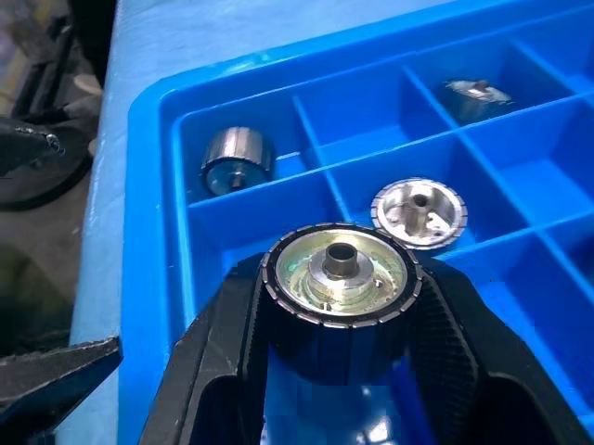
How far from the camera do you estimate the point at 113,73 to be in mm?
297

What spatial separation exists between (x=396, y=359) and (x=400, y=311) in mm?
18

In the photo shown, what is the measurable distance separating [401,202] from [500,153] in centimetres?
5.4

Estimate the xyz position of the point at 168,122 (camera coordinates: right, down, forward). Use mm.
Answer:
(-52, -42, 156)

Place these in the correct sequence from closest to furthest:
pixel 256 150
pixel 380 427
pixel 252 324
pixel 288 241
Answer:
1. pixel 252 324
2. pixel 288 241
3. pixel 380 427
4. pixel 256 150

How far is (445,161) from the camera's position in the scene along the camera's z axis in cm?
15.4

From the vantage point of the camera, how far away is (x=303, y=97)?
16.7 centimetres

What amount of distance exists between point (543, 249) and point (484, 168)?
36mm

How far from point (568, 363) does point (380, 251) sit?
0.271ft

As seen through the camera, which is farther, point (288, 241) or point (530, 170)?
point (530, 170)

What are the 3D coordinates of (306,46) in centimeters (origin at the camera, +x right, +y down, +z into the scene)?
(0.7, -7.5, 15.7)

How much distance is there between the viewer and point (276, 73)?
0.512 feet

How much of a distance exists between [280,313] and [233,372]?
0.021m

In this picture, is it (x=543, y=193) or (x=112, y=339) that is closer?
(x=112, y=339)

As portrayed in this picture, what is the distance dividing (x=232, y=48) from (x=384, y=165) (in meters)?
0.206

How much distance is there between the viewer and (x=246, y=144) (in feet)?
0.511

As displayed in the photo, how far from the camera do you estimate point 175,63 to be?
0.292m

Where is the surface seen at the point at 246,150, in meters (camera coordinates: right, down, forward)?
(-0.018, -0.030, 0.153)

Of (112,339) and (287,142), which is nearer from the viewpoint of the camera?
(112,339)

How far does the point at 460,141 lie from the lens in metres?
0.146

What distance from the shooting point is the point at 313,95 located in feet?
0.550

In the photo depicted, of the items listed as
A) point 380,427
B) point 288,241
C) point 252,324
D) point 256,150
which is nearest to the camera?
point 252,324

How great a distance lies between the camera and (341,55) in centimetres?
15.8
